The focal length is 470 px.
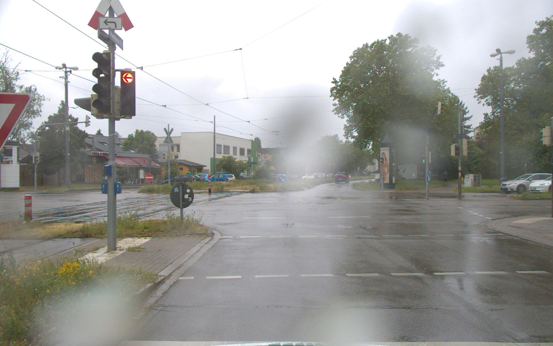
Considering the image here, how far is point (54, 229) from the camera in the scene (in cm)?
1178

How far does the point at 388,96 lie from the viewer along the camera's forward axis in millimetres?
53518

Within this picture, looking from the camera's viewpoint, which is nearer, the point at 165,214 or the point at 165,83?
the point at 165,83

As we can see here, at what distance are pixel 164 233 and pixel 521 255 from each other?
752 centimetres

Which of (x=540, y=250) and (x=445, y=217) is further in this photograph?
(x=445, y=217)

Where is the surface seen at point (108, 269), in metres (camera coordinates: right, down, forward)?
(-2.30, 1.26, 6.20)

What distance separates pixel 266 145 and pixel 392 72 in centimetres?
2045

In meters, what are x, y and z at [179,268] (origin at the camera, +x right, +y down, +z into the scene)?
(-1.60, 1.47, 7.34)

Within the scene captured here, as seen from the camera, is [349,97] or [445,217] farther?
[349,97]

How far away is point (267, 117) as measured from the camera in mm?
35998

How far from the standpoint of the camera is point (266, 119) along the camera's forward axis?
39.7 meters

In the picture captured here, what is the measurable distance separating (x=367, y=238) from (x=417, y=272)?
357 centimetres

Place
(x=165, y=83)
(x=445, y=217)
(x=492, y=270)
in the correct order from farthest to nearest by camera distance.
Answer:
(x=445, y=217)
(x=165, y=83)
(x=492, y=270)

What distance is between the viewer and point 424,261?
7986 millimetres

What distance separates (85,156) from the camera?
5160 cm

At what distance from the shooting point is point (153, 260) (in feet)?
25.9

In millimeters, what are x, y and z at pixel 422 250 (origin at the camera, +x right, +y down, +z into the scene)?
(2729, 1488, 8995)

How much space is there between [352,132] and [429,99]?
12.1 m

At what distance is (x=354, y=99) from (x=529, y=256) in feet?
143

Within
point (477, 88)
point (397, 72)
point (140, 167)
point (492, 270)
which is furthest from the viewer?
point (140, 167)

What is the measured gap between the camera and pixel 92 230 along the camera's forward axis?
10684mm

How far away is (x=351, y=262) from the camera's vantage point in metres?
7.75

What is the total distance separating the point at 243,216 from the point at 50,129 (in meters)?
41.5
